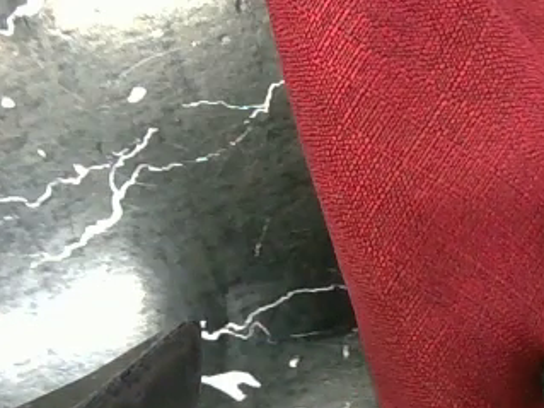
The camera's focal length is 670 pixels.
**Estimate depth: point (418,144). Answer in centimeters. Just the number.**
14

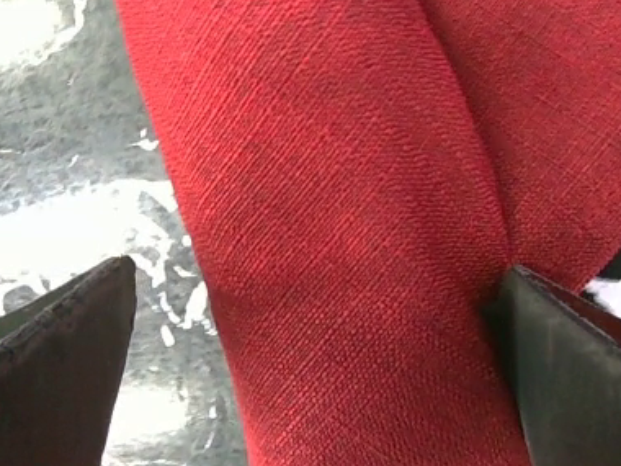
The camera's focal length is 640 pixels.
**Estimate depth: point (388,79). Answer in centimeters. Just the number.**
12

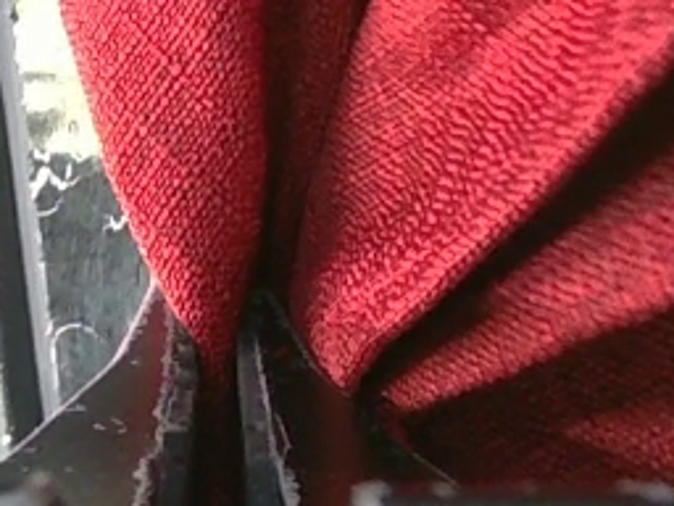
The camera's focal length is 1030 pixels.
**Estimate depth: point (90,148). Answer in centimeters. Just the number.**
22

